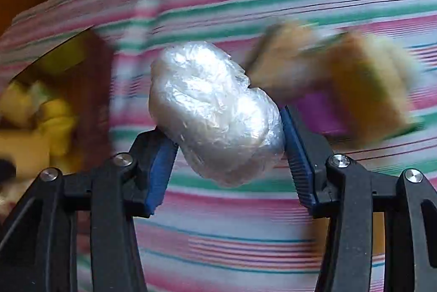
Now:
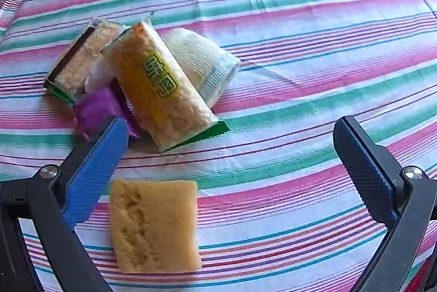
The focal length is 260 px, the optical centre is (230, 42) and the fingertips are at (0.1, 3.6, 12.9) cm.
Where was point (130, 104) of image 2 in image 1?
[336, 106]
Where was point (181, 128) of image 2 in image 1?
[383, 128]
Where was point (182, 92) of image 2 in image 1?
[388, 96]
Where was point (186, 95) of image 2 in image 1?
[390, 99]
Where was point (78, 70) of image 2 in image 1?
[272, 70]
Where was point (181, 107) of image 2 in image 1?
[386, 109]
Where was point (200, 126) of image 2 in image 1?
[399, 127]
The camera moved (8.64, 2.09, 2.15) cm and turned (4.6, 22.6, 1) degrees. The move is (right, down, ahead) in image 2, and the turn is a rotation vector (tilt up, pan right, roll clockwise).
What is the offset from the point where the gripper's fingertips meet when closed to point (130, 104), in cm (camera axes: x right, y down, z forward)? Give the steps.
Match in image 1: (336, 106)
Lens distortion: too large to triangulate
Depth by eye ≈ 19.3 cm
Right of the camera ≈ -8.0 cm
Down from the camera ≈ 5.0 cm
Offset = (right, down, depth) − fingertips = (-8.0, 5.0, 19.3) − (0.1, 3.6, 12.9) = (-8.1, 1.4, 6.4) cm
Between the fingers? no
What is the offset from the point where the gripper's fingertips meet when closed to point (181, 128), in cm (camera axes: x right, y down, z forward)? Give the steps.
Match in image 1: (383, 128)
Lens distortion: too large to triangulate
Depth by eye ≈ 18.1 cm
Right of the camera ≈ -3.5 cm
Down from the camera ≈ 6.3 cm
Offset = (right, down, depth) − fingertips = (-3.5, 6.3, 18.1) − (0.1, 3.6, 12.9) = (-3.6, 2.7, 5.2) cm
Between the fingers? no
